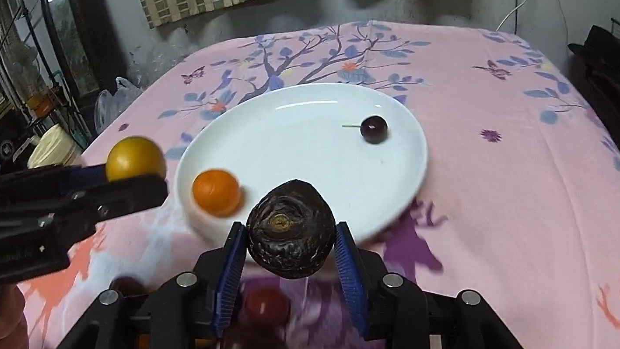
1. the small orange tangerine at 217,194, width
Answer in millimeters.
47 millimeters
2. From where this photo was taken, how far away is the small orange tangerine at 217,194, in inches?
8.9 inches
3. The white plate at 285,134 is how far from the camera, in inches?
12.9 inches
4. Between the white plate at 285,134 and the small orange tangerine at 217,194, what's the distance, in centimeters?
13.1 centimeters
